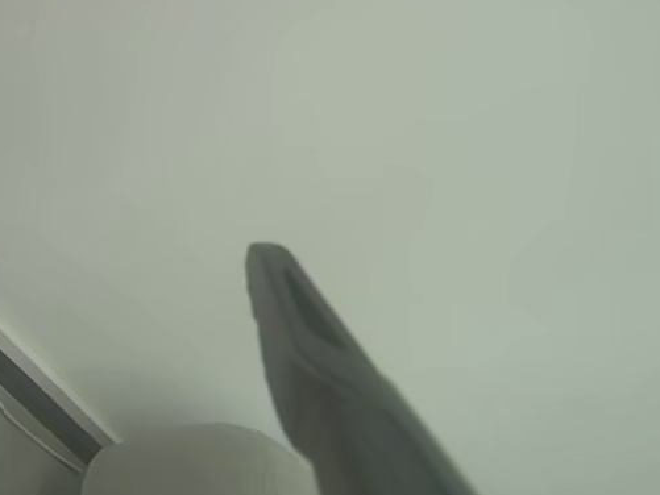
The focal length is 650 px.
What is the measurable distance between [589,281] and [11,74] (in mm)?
631

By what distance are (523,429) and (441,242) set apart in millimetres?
347

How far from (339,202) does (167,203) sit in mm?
171

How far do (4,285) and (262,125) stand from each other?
35.8 centimetres

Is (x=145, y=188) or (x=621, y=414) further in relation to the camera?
(x=621, y=414)

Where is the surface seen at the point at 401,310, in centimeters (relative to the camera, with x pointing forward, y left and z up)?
(78.6, -7.3, -6.8)

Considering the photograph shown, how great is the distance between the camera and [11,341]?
74.0 cm

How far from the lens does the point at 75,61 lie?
0.527 meters

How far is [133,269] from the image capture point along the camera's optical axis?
0.697 metres

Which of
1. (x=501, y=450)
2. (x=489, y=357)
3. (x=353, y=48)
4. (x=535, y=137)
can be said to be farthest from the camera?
(x=501, y=450)

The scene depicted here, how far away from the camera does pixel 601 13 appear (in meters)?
0.590

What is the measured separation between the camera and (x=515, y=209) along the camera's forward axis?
2.341 feet

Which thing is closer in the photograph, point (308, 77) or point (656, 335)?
point (308, 77)

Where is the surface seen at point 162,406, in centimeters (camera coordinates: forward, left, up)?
(85.8, 21.7, -21.3)

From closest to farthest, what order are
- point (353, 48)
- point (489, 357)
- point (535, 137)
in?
point (353, 48)
point (535, 137)
point (489, 357)

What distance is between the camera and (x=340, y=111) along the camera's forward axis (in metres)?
0.608

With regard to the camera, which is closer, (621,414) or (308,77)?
(308,77)

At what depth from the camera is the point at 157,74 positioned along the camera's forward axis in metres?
0.551

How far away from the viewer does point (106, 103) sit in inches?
22.07

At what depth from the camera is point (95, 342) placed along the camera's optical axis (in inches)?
30.22

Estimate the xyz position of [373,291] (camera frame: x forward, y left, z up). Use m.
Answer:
(0.762, -0.043, -0.047)

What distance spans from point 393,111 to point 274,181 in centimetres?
12.7

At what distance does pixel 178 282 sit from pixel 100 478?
228mm
